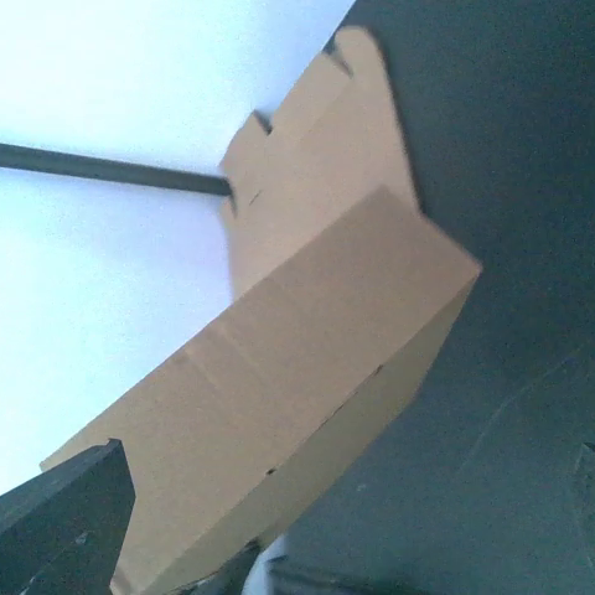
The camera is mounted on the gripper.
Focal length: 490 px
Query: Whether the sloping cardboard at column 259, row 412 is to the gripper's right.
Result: no
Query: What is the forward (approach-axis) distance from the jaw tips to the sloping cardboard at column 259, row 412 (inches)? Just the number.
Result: 3.1
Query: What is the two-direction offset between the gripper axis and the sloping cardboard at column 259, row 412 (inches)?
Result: left 1.4 and down 2.0
